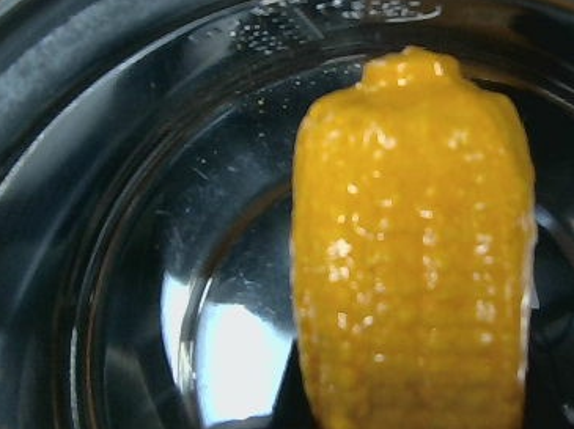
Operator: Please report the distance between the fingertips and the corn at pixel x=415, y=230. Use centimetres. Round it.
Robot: approx. 6 centimetres
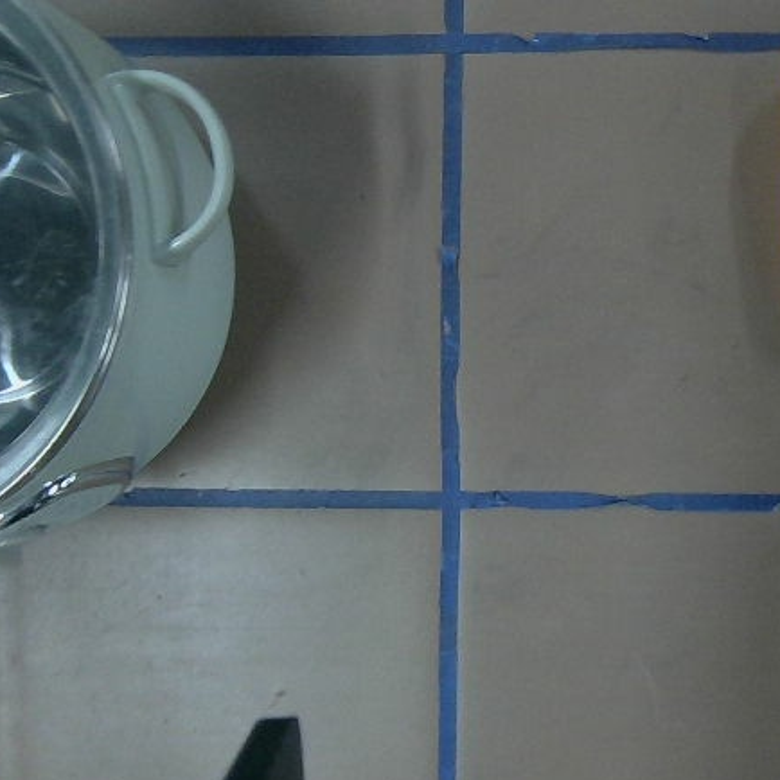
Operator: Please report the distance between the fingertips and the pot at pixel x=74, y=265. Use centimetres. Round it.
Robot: approx. 35 centimetres
